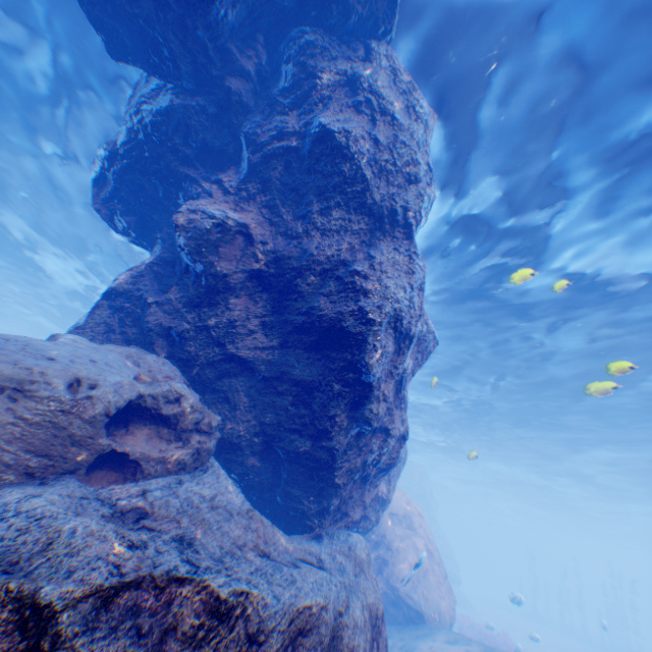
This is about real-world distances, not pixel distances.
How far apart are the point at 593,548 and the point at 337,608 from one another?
97.1 meters

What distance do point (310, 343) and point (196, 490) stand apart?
2.81 meters

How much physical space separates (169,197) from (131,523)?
606 centimetres

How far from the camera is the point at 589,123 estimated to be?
23.8 feet

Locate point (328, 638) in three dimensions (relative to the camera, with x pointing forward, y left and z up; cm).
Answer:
(344, -3, -330)

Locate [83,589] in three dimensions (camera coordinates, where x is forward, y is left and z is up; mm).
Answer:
(2086, 1555, -1685)

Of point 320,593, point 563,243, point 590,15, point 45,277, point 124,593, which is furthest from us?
point 45,277

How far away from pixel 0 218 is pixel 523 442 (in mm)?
37137

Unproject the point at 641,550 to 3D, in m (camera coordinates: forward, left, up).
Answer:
(55.09, -53.29, -37.96)

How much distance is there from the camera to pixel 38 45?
9.01m

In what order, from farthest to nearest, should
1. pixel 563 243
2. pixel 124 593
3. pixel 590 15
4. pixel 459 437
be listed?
pixel 459 437
pixel 563 243
pixel 590 15
pixel 124 593

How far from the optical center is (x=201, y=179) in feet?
20.9

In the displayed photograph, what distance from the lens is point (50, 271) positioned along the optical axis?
2164 cm

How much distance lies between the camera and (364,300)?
5.51 m

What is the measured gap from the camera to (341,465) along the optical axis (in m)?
6.08

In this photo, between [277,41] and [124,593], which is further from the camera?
[277,41]

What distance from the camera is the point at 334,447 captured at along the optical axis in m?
5.86

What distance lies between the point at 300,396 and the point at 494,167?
7791 millimetres

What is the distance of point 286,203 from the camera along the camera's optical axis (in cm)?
620

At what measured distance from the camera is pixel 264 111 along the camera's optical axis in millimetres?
6164

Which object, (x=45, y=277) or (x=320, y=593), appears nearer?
(x=320, y=593)

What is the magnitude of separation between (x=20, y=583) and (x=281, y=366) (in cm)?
432

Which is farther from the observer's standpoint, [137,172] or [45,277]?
[45,277]
